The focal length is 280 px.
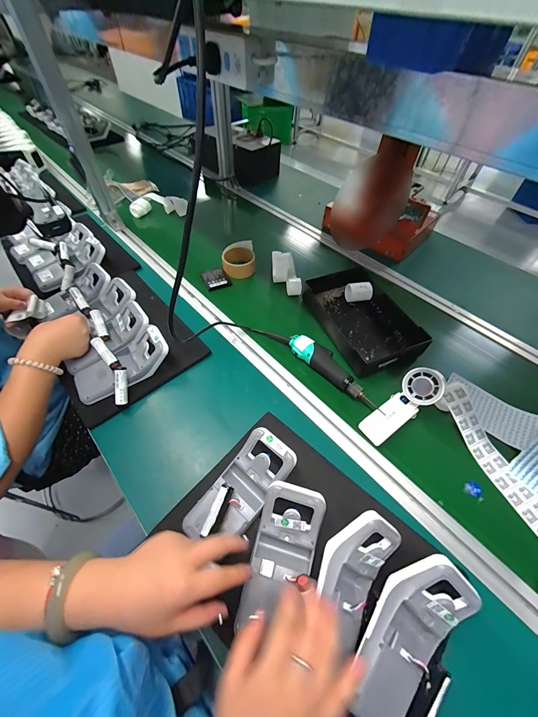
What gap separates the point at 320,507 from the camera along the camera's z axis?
355 millimetres

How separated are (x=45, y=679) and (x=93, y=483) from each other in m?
1.180

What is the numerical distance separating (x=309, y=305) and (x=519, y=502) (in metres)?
0.513

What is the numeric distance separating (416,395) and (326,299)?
1.016 feet

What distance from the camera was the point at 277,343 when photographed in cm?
60.0

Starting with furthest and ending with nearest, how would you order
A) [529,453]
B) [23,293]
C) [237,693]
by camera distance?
1. [23,293]
2. [529,453]
3. [237,693]

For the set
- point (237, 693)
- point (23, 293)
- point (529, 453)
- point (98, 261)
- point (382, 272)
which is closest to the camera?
point (237, 693)

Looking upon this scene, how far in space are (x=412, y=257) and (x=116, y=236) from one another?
85.6cm

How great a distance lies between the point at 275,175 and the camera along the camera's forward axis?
108.3 centimetres

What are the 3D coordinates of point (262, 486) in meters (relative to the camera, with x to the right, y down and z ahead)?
(-0.008, 0.177, 0.388)

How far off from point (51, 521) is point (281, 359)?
87.9 cm

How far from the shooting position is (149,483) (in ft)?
1.390

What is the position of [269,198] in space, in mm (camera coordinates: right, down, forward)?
(1, -638, 1114)

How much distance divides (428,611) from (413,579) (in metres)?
0.034

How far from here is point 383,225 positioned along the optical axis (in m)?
0.770

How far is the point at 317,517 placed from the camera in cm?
35.7

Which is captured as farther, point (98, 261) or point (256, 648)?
point (98, 261)

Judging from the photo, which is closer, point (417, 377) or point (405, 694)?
point (405, 694)

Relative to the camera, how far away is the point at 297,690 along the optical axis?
22.7cm

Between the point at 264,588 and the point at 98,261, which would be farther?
the point at 98,261

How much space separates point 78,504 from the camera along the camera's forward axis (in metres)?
1.153

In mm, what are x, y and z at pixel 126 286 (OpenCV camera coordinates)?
(-299, -150, 587)

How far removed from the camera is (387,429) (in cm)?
46.8
